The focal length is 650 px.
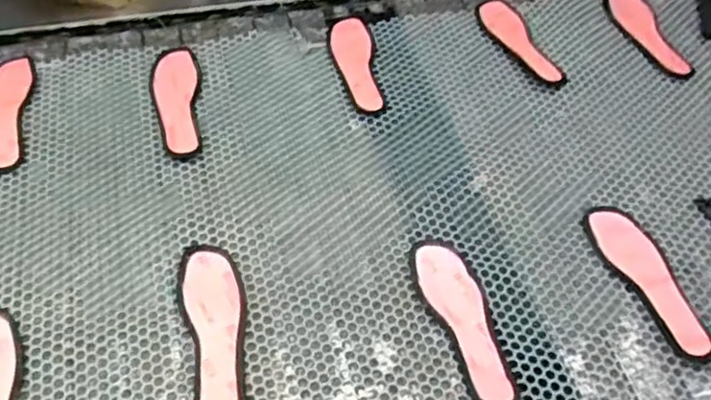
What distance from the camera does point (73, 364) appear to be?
29.81 inches

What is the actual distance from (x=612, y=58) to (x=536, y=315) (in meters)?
0.520

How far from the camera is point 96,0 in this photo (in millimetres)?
1092

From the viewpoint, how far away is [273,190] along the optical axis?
93.1 centimetres

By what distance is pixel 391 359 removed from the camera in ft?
2.630

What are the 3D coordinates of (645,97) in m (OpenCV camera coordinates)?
(0.468, -0.166, 1.101)

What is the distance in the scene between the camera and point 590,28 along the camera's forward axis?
1.180 meters

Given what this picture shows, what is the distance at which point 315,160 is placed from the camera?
97.6 centimetres

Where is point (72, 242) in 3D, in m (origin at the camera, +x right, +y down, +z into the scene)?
(-0.390, 0.058, 0.865)

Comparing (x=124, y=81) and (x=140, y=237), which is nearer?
(x=140, y=237)

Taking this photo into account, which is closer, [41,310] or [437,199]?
[41,310]

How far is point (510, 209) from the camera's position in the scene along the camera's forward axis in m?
0.947

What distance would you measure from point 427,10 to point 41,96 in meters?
0.685

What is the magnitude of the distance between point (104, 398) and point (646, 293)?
699 millimetres

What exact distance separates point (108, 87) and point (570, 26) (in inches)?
31.57

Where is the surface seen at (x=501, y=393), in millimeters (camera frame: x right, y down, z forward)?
(172, 230, 777)

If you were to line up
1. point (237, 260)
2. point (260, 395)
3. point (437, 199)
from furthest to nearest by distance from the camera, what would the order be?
point (437, 199), point (237, 260), point (260, 395)

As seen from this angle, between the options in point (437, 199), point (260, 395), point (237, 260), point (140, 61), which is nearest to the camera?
point (260, 395)

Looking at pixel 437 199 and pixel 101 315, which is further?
pixel 437 199

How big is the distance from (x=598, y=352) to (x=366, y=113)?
486mm

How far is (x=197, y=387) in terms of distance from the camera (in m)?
0.750

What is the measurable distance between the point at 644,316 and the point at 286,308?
18.21 inches

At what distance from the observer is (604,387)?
2.642ft
